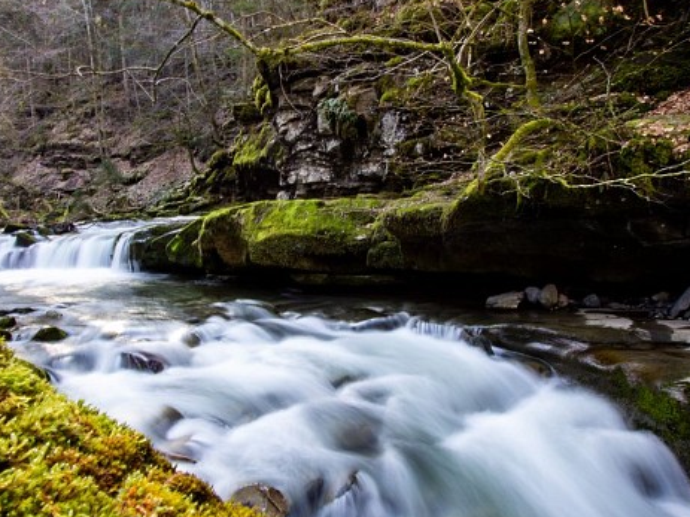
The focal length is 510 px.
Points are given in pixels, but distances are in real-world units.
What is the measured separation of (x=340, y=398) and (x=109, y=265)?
953 cm

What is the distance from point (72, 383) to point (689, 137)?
7.00 metres

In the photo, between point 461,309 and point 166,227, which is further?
point 166,227

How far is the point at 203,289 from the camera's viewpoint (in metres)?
9.92

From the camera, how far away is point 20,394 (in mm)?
1448

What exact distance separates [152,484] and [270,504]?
2.20 metres

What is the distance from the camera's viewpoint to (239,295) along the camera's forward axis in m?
9.28

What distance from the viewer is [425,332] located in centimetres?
674

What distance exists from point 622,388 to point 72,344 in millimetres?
6120

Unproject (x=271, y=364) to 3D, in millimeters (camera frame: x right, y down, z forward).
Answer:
(-886, 1259, 6115)

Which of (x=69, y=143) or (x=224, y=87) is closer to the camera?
(x=224, y=87)

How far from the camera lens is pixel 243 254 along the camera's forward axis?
925cm

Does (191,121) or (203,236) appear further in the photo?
(191,121)

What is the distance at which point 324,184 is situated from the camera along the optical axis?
11866 mm

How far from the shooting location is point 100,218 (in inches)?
728

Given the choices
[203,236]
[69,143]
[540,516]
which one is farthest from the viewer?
[69,143]

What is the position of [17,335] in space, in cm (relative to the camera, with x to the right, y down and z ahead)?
(-425, 99, 650)

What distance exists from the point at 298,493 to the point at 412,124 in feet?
24.6

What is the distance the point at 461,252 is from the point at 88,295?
7077 mm

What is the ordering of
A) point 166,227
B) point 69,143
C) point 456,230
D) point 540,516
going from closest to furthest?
point 540,516 → point 456,230 → point 166,227 → point 69,143

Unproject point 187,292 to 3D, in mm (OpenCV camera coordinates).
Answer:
(-3043, 641, 9664)

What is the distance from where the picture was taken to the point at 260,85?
1400 cm

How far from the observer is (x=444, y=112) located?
9.07m
